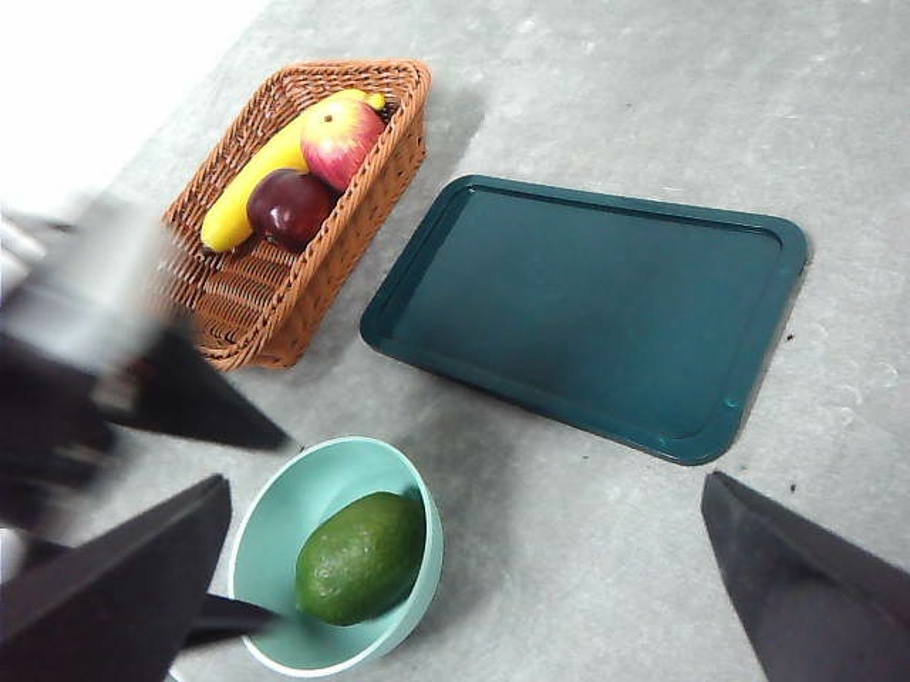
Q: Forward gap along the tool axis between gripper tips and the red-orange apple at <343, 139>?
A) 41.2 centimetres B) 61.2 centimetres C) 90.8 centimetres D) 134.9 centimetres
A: A
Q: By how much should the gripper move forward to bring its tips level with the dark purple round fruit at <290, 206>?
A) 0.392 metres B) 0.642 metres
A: A
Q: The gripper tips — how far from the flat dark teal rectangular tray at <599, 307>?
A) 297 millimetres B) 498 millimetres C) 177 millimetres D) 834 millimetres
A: A
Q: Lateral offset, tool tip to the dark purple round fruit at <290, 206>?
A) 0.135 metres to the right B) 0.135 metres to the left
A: B
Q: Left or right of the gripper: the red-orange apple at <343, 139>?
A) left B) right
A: A
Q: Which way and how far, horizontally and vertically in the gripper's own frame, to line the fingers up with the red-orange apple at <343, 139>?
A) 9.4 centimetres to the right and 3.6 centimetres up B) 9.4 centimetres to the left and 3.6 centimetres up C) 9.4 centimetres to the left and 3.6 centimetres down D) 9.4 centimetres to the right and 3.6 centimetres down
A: B
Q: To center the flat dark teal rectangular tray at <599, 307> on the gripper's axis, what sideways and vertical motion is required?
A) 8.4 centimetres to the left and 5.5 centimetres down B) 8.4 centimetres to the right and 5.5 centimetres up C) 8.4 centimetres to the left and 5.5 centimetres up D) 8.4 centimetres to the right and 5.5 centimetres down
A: D
